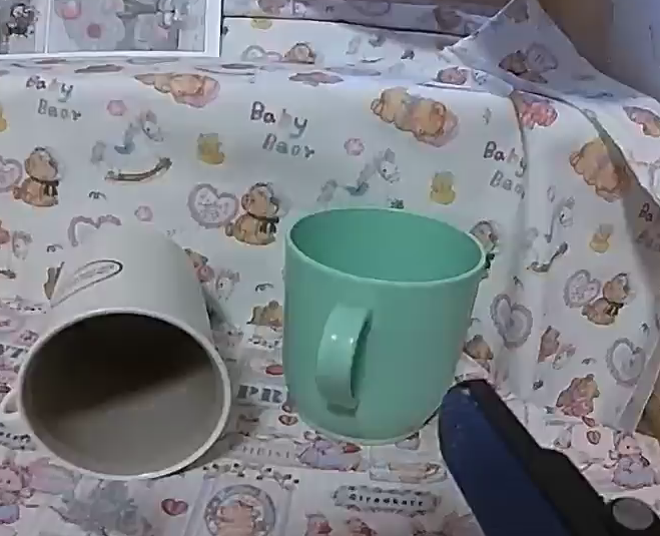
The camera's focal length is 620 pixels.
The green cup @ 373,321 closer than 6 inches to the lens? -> Nope
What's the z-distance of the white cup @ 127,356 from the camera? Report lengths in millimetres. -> About 314 millimetres from the camera.
